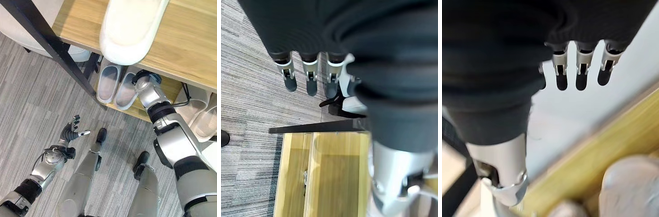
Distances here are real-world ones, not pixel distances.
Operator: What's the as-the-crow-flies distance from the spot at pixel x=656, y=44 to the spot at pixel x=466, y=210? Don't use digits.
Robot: Two hundred ninety-eight millimetres
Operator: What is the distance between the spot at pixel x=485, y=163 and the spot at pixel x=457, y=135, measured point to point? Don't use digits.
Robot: One hundred twenty-four millimetres
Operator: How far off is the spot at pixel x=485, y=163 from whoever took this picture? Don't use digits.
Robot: Sixty-seven millimetres
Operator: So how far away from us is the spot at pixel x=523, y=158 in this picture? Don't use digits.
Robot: Seventy-four millimetres
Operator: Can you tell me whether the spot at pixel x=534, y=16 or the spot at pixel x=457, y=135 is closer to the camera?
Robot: The spot at pixel x=534, y=16
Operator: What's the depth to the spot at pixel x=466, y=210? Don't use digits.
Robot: One hundred seventy-seven millimetres
